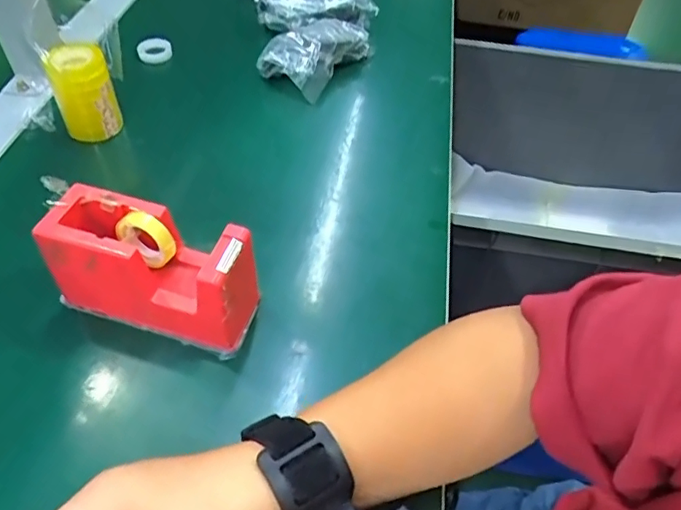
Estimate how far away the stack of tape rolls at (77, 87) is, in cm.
50.2
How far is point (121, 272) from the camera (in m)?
0.341
